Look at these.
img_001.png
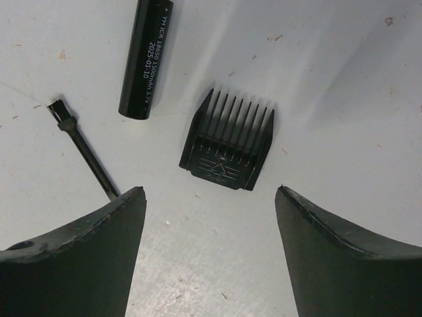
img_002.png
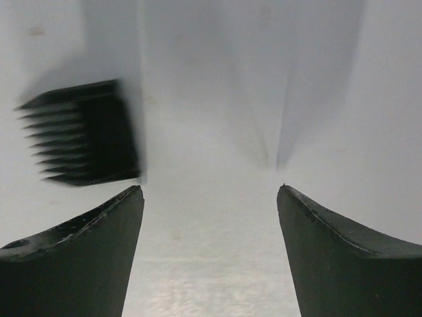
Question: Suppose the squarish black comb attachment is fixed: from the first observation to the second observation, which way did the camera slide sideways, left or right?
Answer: right

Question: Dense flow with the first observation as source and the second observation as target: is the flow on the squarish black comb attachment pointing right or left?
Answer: left

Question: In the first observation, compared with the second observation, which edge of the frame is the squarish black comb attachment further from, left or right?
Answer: left

